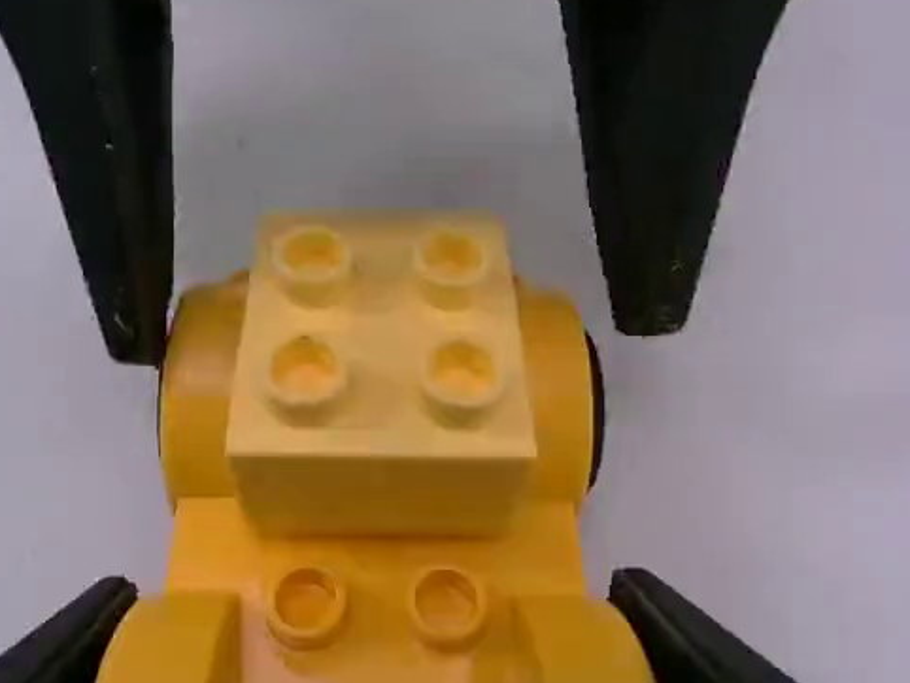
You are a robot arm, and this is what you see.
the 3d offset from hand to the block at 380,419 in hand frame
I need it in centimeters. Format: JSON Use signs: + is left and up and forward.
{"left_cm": 0.0, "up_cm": 3.0, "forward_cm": -0.1}
